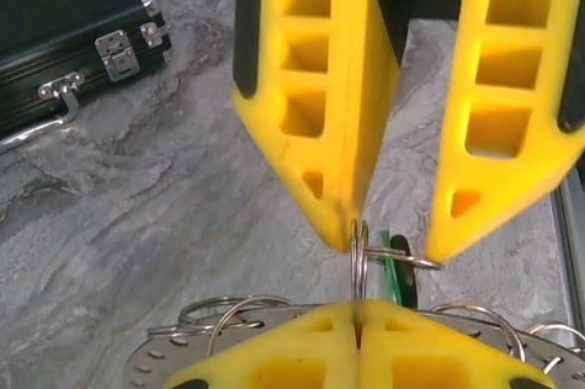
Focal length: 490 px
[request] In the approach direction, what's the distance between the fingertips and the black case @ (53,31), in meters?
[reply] Roughly 0.318 m ahead of the tips.
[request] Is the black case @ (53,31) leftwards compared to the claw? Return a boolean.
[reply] true
